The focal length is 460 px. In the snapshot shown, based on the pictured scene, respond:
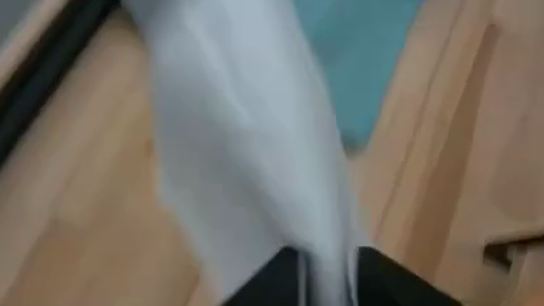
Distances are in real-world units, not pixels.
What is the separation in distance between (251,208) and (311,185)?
0.76 inches

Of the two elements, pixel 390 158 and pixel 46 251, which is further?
pixel 390 158

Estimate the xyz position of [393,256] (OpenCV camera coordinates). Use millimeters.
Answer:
(83, 71, 306)

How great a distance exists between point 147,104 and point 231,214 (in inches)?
7.58

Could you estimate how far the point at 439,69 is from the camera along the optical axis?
14.25 inches

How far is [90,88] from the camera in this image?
0.978 ft

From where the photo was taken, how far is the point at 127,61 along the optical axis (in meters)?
0.309

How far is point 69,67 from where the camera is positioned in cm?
29.8

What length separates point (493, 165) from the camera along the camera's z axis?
34.6cm

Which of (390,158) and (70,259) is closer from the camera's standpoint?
(70,259)

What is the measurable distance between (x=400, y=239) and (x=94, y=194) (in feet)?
0.658

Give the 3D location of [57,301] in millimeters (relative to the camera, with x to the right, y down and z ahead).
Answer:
(-120, 83, 256)

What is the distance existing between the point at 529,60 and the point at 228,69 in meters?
0.350

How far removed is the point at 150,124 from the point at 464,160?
0.228m

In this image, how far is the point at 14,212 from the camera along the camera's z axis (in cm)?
26.7

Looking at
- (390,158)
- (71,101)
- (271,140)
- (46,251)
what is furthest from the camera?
(390,158)

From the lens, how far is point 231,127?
0.406ft

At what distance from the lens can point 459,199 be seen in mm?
331

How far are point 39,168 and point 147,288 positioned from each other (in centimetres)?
9.5

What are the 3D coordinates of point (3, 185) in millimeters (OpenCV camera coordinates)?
(-154, 19, 270)

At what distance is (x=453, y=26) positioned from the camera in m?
0.378

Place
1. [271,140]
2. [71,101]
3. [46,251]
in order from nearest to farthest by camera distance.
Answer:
[271,140] → [46,251] → [71,101]
